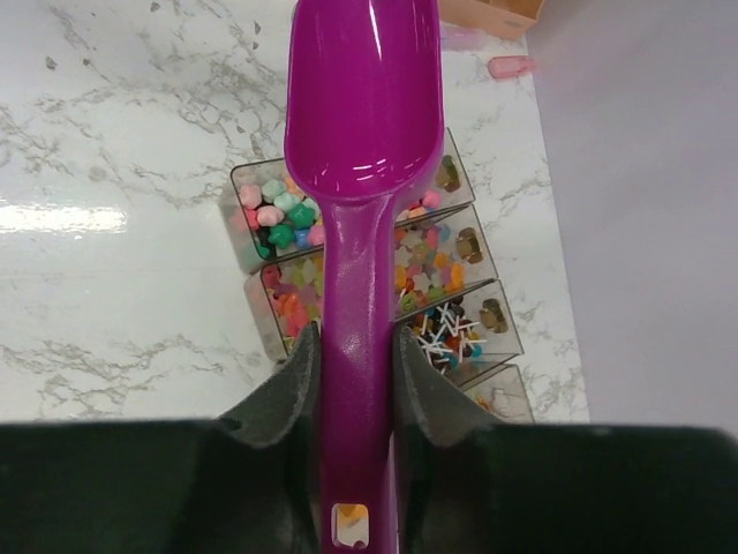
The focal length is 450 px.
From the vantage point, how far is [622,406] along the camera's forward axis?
1.762 feet

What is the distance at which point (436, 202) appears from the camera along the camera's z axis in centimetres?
47.3

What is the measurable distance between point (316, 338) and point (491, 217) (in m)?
0.461

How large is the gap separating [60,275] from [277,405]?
32.6 centimetres

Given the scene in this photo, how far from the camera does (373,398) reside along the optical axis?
0.126 metres

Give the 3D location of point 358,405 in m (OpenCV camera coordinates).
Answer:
(-0.002, 0.035, 0.125)

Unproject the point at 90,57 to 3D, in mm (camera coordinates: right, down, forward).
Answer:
(-227, -181, 366)

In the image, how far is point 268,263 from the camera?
1.143 ft

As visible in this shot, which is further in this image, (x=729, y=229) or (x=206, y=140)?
(x=729, y=229)

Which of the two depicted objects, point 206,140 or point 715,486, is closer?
point 715,486

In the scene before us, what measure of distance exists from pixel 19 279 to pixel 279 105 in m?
0.265

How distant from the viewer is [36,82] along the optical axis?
0.345 metres

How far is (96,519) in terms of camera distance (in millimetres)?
29

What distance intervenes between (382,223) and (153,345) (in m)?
0.281

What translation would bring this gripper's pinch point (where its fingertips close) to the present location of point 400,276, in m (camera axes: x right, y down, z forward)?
(0.036, -0.022, 0.306)

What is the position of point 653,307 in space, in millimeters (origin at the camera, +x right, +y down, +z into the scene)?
(321, 33, 501)

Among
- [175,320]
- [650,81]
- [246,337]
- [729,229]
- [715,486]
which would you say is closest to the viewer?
[715,486]

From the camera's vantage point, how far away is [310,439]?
3.63 inches

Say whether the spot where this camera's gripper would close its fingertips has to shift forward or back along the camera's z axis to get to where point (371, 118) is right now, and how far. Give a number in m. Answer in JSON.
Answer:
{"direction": "forward", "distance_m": 0.022}

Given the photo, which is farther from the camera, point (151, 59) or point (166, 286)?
point (151, 59)

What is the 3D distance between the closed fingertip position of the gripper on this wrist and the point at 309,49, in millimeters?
117

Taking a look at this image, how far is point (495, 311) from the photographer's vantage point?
18.02 inches

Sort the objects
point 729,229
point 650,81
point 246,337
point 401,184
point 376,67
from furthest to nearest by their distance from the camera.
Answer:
point 650,81, point 729,229, point 246,337, point 376,67, point 401,184

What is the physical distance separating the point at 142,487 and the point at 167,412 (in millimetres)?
359

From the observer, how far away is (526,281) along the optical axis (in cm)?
56.1

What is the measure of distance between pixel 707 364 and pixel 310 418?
1.688 feet

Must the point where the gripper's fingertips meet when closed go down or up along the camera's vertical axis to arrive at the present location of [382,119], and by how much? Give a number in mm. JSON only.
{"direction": "up", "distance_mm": 81}
